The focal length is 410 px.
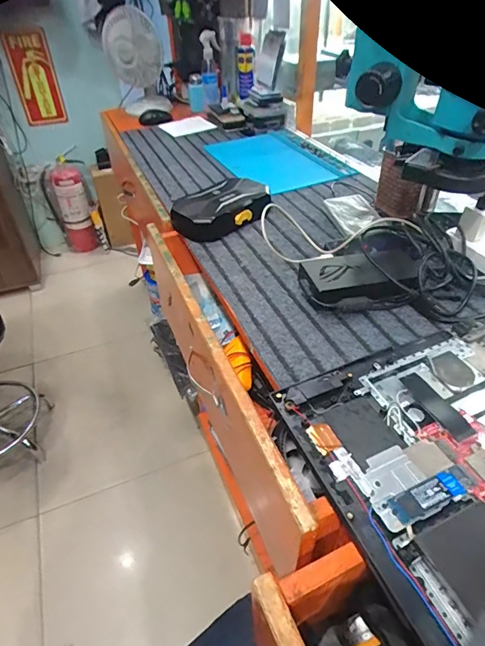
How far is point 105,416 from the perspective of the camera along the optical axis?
1344 millimetres

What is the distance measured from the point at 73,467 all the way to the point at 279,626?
3.598 ft

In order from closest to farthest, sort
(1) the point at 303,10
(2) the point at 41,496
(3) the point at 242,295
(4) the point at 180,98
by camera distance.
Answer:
1. (3) the point at 242,295
2. (1) the point at 303,10
3. (2) the point at 41,496
4. (4) the point at 180,98

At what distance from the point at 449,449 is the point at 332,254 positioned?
1.171 ft

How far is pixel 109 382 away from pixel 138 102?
94.9 cm

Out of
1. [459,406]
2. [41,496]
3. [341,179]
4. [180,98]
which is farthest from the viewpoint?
[180,98]

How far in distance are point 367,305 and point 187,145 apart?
0.783 m

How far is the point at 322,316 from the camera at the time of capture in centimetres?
55.6

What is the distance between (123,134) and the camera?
1197 millimetres

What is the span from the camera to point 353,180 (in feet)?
2.910

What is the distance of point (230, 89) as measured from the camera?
1274 millimetres

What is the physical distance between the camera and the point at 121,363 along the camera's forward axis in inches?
59.08

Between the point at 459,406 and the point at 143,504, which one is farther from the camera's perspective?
the point at 143,504

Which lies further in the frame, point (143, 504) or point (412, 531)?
point (143, 504)

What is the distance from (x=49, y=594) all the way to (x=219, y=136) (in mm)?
1271

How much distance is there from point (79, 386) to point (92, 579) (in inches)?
24.39

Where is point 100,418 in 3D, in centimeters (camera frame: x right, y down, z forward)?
(-46.4, 31.3, 134.2)

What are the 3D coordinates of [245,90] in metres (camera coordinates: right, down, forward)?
(0.008, -0.719, 1.251)

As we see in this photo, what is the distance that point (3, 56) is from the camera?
155.8 cm

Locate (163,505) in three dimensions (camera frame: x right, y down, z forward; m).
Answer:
(-0.229, 0.528, 1.193)

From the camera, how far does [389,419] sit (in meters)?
0.417

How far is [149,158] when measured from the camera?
1021 mm

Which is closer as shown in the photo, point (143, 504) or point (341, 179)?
point (341, 179)
